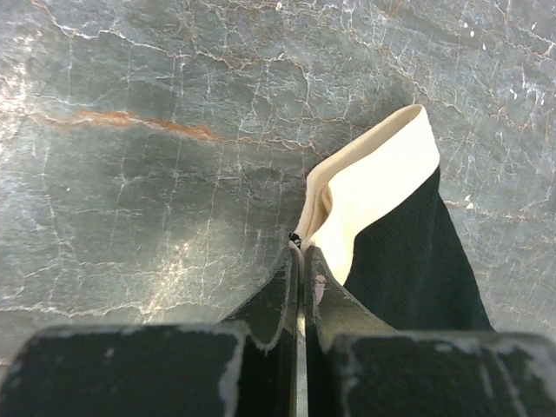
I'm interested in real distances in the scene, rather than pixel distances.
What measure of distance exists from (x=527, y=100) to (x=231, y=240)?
222mm

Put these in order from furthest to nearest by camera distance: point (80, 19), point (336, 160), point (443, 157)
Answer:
point (443, 157) > point (336, 160) > point (80, 19)

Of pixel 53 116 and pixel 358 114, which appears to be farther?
pixel 358 114

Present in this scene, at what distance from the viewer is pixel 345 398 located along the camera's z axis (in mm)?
30

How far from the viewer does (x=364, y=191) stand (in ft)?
0.611

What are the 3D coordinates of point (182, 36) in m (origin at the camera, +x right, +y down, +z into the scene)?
(-0.037, -0.068, 0.152)

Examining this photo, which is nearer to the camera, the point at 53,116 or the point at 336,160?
the point at 53,116

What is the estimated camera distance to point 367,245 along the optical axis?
0.209 meters

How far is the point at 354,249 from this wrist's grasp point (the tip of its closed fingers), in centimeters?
6.5

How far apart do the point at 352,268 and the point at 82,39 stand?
0.162m

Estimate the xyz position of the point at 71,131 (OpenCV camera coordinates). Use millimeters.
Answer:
(-77, -29, 147)

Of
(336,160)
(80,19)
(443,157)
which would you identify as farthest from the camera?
(443,157)

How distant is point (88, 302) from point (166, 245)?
0.040 m

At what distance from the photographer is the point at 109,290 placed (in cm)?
17.1

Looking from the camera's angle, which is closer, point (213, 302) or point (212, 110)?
point (212, 110)

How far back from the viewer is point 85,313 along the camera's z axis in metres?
0.169

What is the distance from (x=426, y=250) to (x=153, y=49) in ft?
0.613

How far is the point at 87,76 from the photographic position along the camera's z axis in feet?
0.473

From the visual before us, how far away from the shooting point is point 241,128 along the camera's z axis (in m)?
0.172

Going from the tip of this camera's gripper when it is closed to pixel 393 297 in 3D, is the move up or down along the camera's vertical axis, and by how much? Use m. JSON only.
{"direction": "down", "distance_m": 0.036}

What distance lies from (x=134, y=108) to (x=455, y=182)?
0.195m

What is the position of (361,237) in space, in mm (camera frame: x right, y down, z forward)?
(47, 16, 206)

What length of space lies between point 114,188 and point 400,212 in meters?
0.150

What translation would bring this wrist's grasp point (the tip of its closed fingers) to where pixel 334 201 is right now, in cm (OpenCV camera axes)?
(1.7, -2.2, 2.6)

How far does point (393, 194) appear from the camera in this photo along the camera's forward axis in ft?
0.637

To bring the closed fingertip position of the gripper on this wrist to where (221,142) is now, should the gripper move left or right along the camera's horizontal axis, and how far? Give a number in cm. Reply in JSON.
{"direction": "left", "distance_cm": 3.5}

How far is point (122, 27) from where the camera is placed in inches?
5.66
